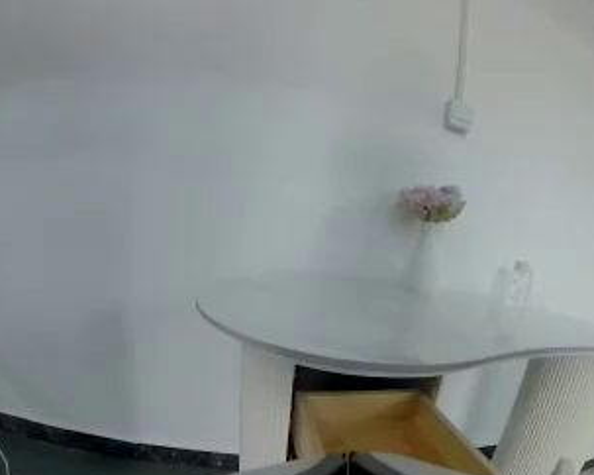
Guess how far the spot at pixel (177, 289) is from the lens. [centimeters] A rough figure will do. Approx. 88 cm.
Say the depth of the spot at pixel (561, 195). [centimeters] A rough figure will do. Approx. 93 cm.
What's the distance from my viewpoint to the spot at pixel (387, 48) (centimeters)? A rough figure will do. Approx. 91 cm.
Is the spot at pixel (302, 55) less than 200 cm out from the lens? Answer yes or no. Yes.
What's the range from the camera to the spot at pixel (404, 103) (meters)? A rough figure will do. Approx. 0.91 m.
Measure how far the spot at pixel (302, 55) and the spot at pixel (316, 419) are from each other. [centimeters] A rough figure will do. Approx. 98 cm.
